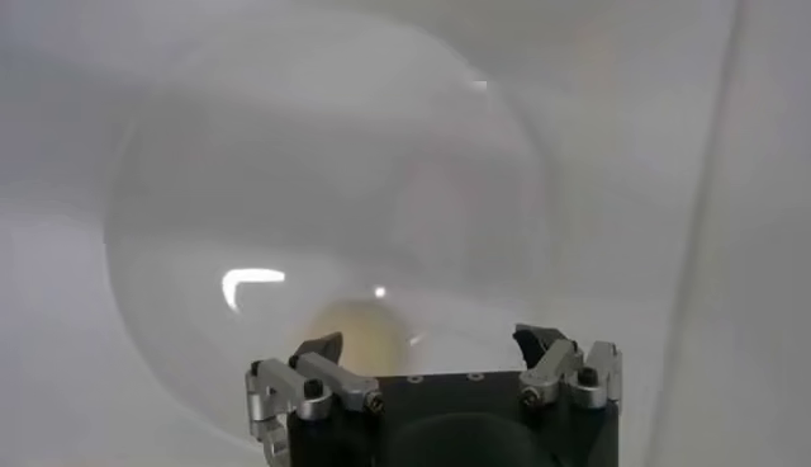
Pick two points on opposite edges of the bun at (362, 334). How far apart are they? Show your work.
True size ≈ 7.5 cm
Edges: (326, 307), (403, 365)
Size in pixels = sqrt((403 - 326)^2 + (365 - 307)^2) = 96 px
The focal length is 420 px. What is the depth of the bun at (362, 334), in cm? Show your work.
Distance = focal length * true size / size in pixels = 420 * 7.5 / 96 = 32.8 cm
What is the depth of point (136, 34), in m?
0.28
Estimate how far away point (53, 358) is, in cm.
28.6
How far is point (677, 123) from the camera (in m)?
0.37
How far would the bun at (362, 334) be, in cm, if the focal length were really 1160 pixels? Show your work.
Distance = focal length * true size / size in pixels = 1160 * 7.5 / 96 = 90.6 cm
